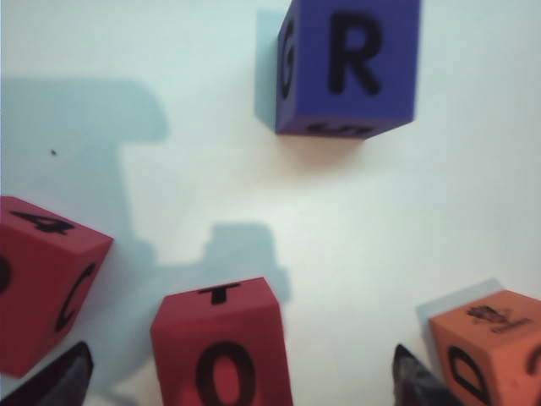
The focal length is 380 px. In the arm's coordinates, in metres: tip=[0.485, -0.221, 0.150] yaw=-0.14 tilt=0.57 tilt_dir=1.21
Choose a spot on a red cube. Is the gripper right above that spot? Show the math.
Red cube: at (218, 346)
Going straight down, the gripper lands at: (232, 305)
Gap right in the picture ≈ -0.005 m
Gap up in the picture ≈ -0.015 m
Picture right, in the arm's axes = (cos(yaw), sin(yaw)) = (cos(-0.14), sin(-0.14)) = (0.990, -0.140)
Picture up, in the arm's axes = (-sin(yaw), cos(yaw)) = (0.140, 0.990)
Move = gap right × picture right + gap up × picture up = -0.005 × (0.990, -0.140) + (-0.015) × (0.140, 0.990) = (-0.007, -0.014) m
Goal = tip + move = (0.485, -0.221) + (-0.007, -0.014) = (0.478, -0.235) m
Length of the move = √((-0.007)² + (-0.014)²) = 0.016 m
Lined up (within 0.02 m)? 0.016 < 0.02, so yes
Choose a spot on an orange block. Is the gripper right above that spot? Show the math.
Orange block: at (487, 338)
Going straight down, the gripper lands at: (232, 305)
Gap right in the picture ≈ 0.120 m
Gap up in the picture ≈ -0.017 m
Picture right, in the arm's axes = (cos(yaw), sin(yaw)) = (cos(-0.14), sin(-0.14)) = (0.990, -0.140)
Picture up, in the arm's axes = (-sin(yaw), cos(yaw)) = (0.140, 0.990)
Move = gap right × picture right + gap up × picture up = 0.120 × (0.990, -0.140) + (-0.017) × (0.140, 0.990) = (0.116, -0.034) m
Goal = tip + move = (0.485, -0.221) + (0.116, -0.034) = (0.601, -0.255) m
Length of the move = √(0.116² + (-0.034)²) = 0.121 m
Lined up (within 0.02 m)? 0.121 ≥ 0.02, so no
